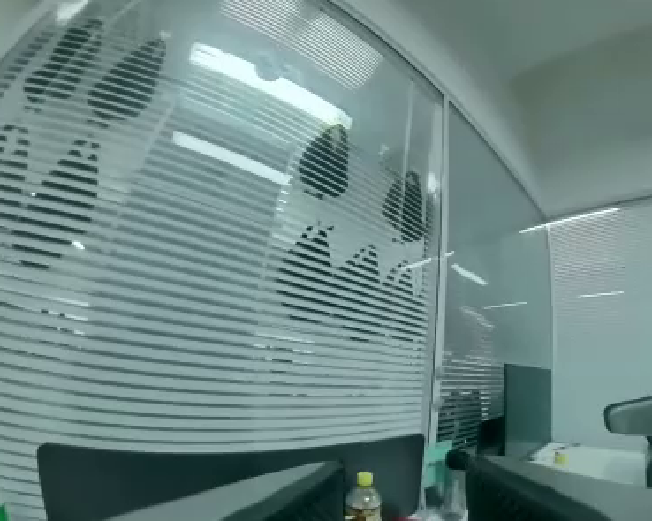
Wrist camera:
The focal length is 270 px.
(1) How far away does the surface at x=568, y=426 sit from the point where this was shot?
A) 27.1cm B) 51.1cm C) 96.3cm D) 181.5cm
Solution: C
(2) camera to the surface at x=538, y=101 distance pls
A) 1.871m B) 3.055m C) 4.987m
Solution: A
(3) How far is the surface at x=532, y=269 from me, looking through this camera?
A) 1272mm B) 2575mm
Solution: A
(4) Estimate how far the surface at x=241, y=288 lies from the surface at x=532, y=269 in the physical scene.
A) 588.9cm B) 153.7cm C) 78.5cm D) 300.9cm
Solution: B
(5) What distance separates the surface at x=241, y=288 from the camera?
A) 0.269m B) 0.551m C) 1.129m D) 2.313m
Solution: B
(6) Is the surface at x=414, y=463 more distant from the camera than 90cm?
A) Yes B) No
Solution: B
